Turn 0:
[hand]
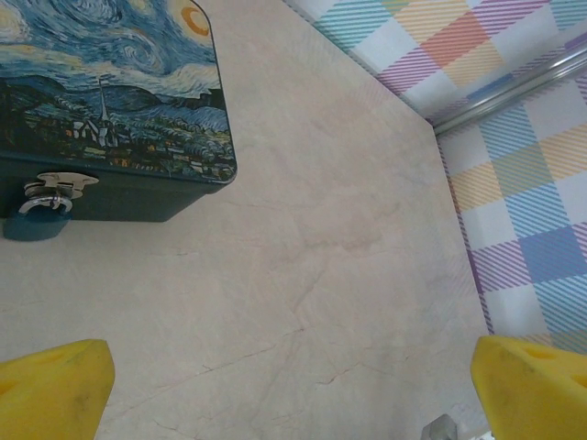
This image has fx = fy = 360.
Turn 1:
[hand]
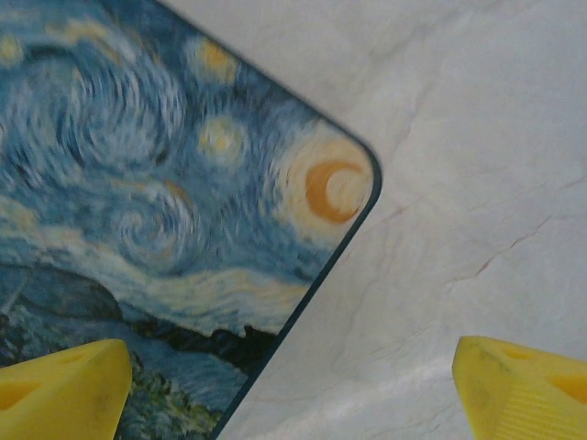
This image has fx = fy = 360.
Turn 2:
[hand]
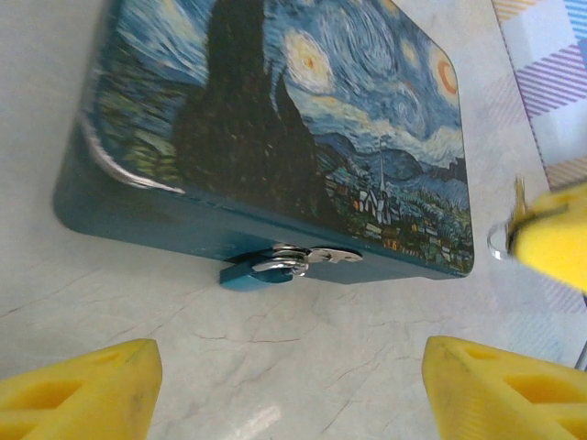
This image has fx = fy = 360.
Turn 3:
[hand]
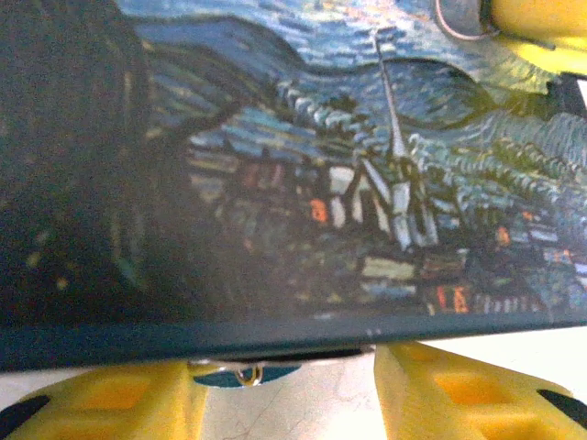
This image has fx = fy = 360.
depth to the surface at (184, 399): 7.5 cm
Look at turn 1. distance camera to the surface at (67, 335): 10.6 cm
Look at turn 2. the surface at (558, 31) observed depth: 57.5 cm
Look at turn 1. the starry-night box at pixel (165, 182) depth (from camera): 10.8 cm
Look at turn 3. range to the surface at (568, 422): 5.5 cm
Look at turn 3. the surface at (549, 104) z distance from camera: 7.9 cm
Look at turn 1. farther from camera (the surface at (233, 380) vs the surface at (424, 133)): The surface at (424, 133)
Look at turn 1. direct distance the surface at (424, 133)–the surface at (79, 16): 15.8 cm
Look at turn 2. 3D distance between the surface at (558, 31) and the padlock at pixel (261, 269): 69.7 cm
